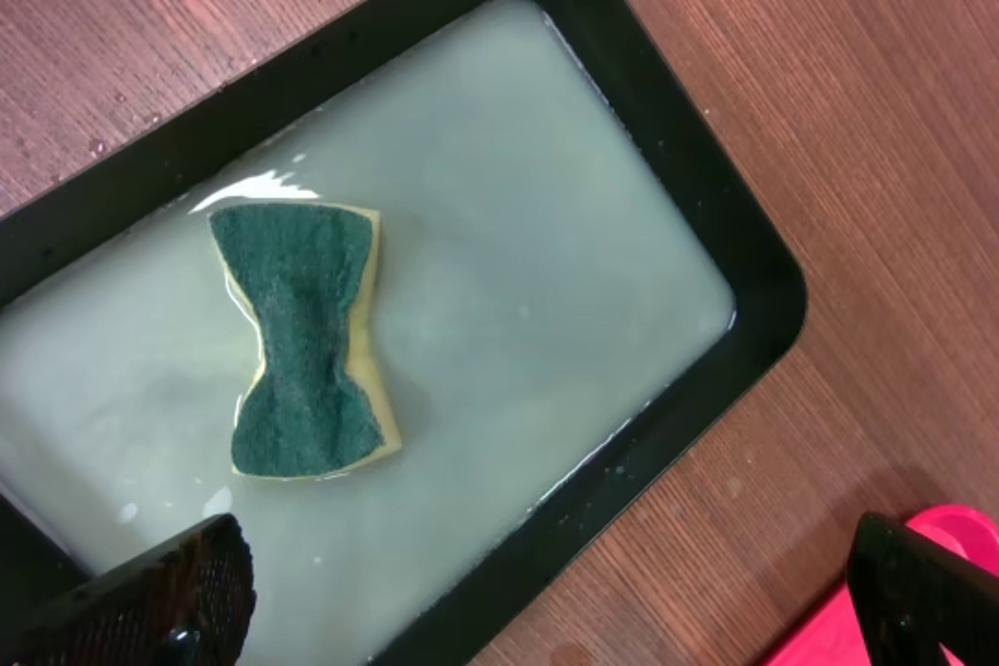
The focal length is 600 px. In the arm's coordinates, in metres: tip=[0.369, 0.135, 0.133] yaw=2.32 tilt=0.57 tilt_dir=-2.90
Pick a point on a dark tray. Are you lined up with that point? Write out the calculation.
Dark tray: pixel (17, 570)
Spot straight below the gripper: (435, 434)
Gap right in the picture: about -0.124 m
Gap up in the picture: about -0.035 m
Picture right, in the arm's axes = (cos(yaw), sin(yaw)) = (cos(2.32), sin(2.32)) = (-0.681, 0.732)
Picture up, in the arm's axes = (-sin(yaw), cos(yaw)) = (-0.732, -0.681)
Move = gap right * picture right + gap up * picture up = -0.124 * (-0.681, 0.732) + (-0.035) * (-0.732, -0.681) = (0.110, -0.067) m
New position = tip + move = (0.369, 0.135) + (0.110, -0.067) = (0.479, 0.068) m
Distance to move = sqrt(0.110^2 + (-0.067)^2) = 0.129 m
Lined up (within 0.02 m)? 0.129 >= 0.02, so no
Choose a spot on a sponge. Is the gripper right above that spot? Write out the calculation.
Sponge: pixel (300, 248)
Spot straight below the gripper: (435, 434)
Gap right in the picture: about -0.047 m
Gap up in the picture: about 0.064 m
Picture right, in the arm's axes = (cos(yaw), sin(yaw)) = (cos(2.32), sin(2.32)) = (-0.681, 0.732)
Picture up, in the arm's axes = (-sin(yaw), cos(yaw)) = (-0.732, -0.681)
Move = gap right * picture right + gap up * picture up = -0.047 * (-0.681, 0.732) + 0.064 * (-0.732, -0.681) = (-0.015, -0.078) m
New position = tip + move = (0.369, 0.135) + (-0.015, -0.078) = (0.354, 0.057) m
Distance to move = sqrt((-0.015)^2 + (-0.078)^2) = 0.079 m
Lined up (within 0.02 m)? 0.079 >= 0.02, so no
